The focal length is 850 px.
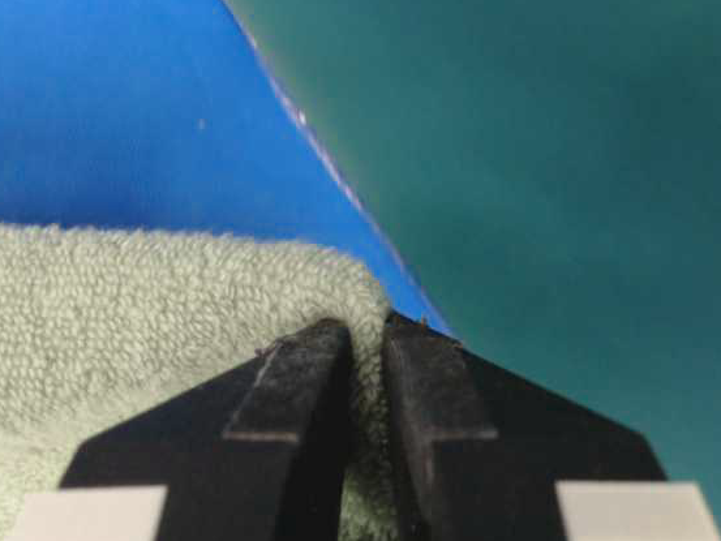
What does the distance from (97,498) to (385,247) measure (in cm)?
18.0

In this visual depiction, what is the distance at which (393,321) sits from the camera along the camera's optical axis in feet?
0.47

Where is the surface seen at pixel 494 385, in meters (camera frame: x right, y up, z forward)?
(0.017, -0.014, 0.106)

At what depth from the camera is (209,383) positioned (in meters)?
0.11

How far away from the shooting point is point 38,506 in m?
0.07

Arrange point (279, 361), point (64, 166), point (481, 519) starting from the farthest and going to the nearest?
point (64, 166), point (279, 361), point (481, 519)

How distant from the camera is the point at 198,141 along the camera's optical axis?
0.794 feet

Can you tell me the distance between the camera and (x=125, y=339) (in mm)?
146

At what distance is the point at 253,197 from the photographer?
242mm

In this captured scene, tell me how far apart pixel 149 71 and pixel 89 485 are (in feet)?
0.60

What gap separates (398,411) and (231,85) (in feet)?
0.50

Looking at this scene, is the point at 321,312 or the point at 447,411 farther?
the point at 321,312

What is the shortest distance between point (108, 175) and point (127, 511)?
17.1cm

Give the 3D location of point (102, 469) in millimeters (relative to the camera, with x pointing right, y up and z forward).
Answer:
(-25, -19, 81)

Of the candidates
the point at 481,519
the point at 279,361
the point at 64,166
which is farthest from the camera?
the point at 64,166

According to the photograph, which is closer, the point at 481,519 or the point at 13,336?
the point at 481,519

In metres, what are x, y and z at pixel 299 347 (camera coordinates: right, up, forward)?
(-0.009, -0.012, 0.127)

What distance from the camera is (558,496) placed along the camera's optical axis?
3.07 inches

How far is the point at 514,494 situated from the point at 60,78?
199mm

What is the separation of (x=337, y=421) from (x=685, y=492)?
52 millimetres

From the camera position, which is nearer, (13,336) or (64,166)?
(13,336)

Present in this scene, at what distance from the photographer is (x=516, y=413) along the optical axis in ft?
0.32

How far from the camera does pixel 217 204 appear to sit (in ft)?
0.78
